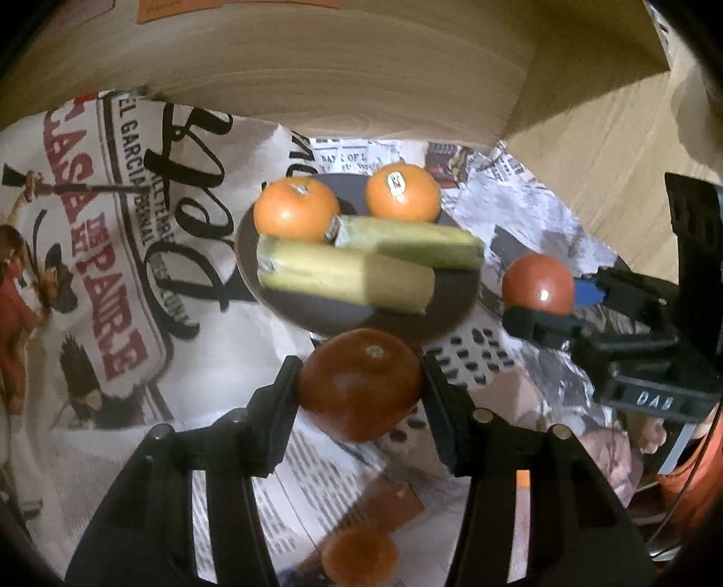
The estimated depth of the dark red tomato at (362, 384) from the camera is 3.5 inches.
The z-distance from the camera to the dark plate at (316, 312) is 6.7 inches.
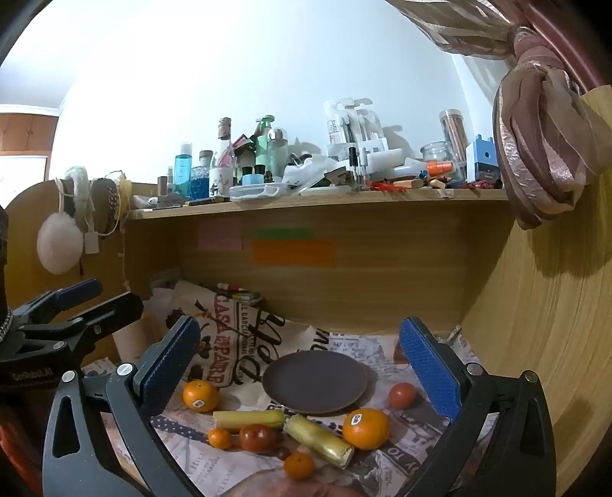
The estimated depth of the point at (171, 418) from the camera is 10.5 inches.
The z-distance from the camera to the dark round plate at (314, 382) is 15.7 inches.
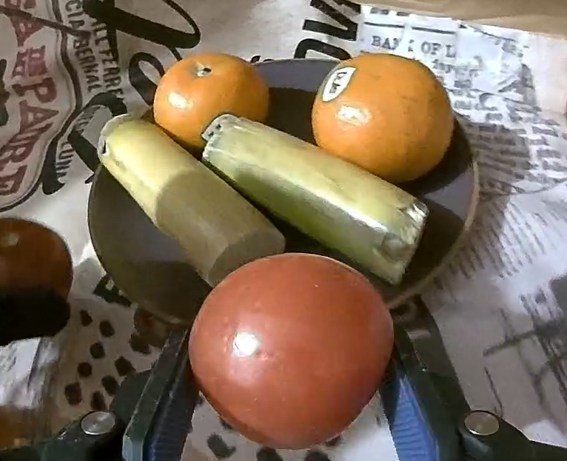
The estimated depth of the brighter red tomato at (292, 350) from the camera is 3.5 inches.
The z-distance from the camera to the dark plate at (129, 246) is 8.0 inches.
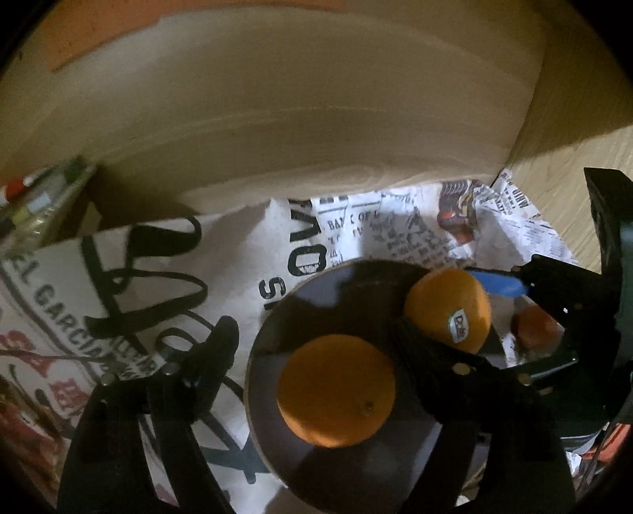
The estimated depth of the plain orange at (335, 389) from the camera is 3.9 inches.
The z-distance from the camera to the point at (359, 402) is 3.8 inches.
